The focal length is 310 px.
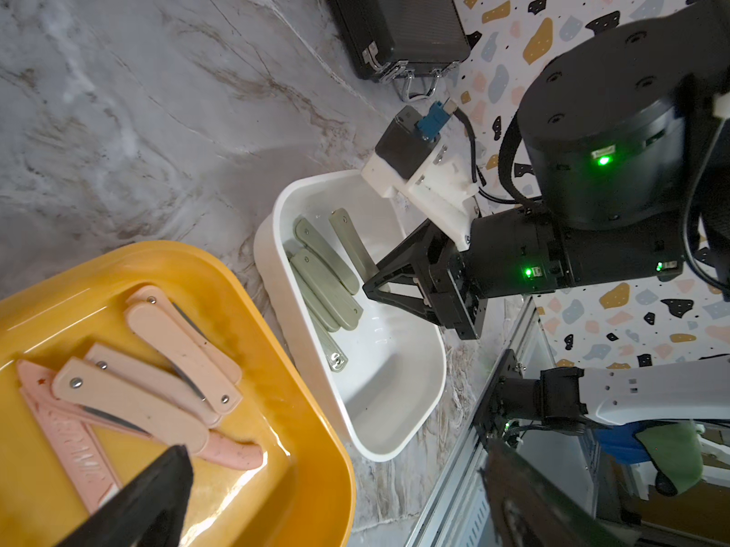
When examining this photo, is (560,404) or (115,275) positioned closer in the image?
(115,275)

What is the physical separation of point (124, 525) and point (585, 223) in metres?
0.200

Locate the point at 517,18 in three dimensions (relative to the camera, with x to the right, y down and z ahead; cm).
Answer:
(27.6, -43.8, 61.0)

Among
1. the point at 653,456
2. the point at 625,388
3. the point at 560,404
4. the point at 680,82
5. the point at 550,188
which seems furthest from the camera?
the point at 653,456

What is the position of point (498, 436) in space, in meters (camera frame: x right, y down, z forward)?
(0.215, 0.250, 0.514)

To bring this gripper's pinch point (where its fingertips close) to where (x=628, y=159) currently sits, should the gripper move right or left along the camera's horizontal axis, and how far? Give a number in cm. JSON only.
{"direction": "right", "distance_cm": 10.9}

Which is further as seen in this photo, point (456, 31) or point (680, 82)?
point (456, 31)

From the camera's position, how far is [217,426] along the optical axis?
0.737 ft

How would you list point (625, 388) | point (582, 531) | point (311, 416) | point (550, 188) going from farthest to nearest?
point (625, 388) → point (311, 416) → point (550, 188) → point (582, 531)

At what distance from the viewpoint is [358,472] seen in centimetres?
31.9

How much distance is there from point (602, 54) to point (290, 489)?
330mm

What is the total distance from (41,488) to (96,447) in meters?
0.028

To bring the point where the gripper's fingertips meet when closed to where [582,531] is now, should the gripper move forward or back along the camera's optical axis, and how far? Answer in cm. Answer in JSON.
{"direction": "back", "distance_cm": 3.0}

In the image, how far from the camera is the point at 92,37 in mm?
219

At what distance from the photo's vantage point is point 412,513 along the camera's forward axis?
36.4 centimetres

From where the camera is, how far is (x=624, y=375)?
1.416 feet

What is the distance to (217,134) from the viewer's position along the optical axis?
0.277 metres

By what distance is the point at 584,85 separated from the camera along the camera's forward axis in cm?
14.2

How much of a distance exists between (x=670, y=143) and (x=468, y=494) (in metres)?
0.474

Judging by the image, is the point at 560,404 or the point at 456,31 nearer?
the point at 560,404

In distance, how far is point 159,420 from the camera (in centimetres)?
18.5

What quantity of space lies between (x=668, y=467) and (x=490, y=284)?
3.348 ft

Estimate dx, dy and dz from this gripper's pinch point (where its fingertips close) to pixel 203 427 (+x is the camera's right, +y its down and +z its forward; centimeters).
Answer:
(-10.4, 4.7, 10.8)

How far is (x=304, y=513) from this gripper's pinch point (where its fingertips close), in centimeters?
20.4

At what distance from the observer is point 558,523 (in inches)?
2.56

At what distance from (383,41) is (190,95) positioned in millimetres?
264

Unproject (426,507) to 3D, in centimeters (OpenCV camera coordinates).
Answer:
(7.6, 27.6, 38.5)
